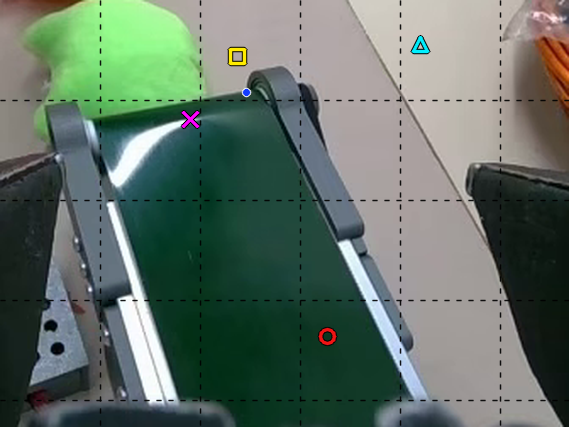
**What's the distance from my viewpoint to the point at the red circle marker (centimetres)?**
25.3 centimeters

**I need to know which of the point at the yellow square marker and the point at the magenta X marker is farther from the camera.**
the point at the yellow square marker

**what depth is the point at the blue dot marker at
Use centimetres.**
30.5 centimeters

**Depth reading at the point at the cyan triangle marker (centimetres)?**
42.6 centimeters

